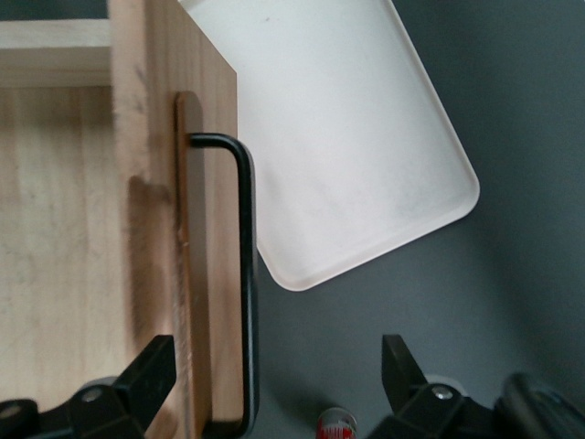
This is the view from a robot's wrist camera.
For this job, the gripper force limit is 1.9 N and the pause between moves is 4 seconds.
Prompt: From where the camera stands, is the point at x=100, y=48 or the point at x=452, y=168 closer?
Response: The point at x=100, y=48.

Prompt: Measure how far the point at x=452, y=168 and the handle at x=247, y=266 are from each other.
Response: 323 mm.

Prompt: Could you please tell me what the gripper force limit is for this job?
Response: The gripper force limit for this job is 1.9 N.

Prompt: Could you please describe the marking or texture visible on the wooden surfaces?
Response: The wooden surfaces are light brown with a visible wood grain.

Prompt: what depth is the point at x=325, y=425 at
Response: 436 mm.

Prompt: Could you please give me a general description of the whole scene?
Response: A light wooden piece of furniture with a black handle is on the left, and a white tray with rounded corners lies on a dark grey surface. Two black gripper fingers reach in from the bottom, and a small object with a red label is partly visible between them.

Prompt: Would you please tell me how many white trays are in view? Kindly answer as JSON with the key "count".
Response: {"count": 1}

